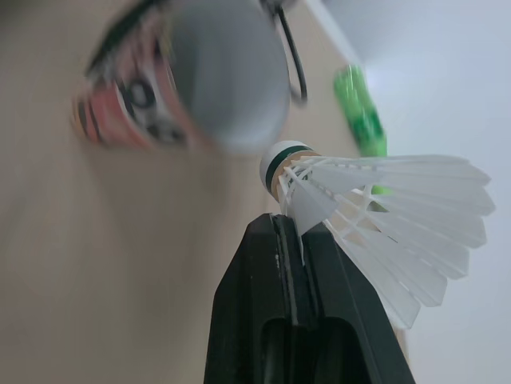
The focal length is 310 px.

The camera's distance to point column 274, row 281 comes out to 6.3 centimetres.
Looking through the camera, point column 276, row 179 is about 11.1 centimetres away.
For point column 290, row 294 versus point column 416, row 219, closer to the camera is point column 290, row 294.
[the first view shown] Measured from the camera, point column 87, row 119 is 20.3 centimetres away.
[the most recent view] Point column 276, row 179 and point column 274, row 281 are 5.3 centimetres apart.
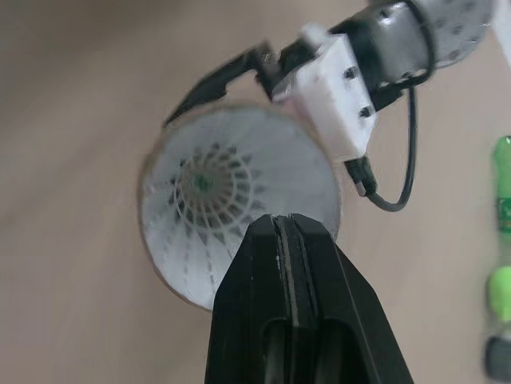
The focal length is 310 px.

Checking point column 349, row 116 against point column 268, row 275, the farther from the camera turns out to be point column 349, row 116.
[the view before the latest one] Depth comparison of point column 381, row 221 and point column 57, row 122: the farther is point column 57, row 122.
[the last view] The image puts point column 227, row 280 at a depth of 6.7 centimetres.
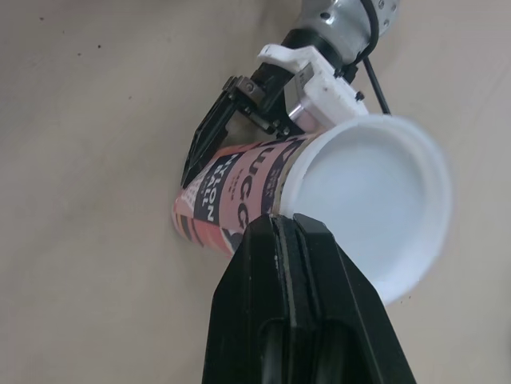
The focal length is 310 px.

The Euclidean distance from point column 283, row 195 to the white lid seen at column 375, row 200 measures 4.1 centimetres.
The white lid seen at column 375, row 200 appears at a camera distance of 12.0 centimetres.
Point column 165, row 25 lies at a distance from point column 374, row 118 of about 17.7 centimetres.
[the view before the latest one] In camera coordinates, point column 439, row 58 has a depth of 19.5 centimetres.
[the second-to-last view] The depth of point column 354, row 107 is 15.2 centimetres.
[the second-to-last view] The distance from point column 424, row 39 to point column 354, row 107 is 8.1 centimetres.
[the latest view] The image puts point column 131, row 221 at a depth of 21.5 centimetres.
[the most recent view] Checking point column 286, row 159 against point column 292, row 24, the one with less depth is point column 286, row 159.
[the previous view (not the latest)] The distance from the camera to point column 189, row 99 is 19.0 centimetres.
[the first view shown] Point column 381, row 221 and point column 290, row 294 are 7.3 centimetres apart.
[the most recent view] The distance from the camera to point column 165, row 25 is 21.8 centimetres.
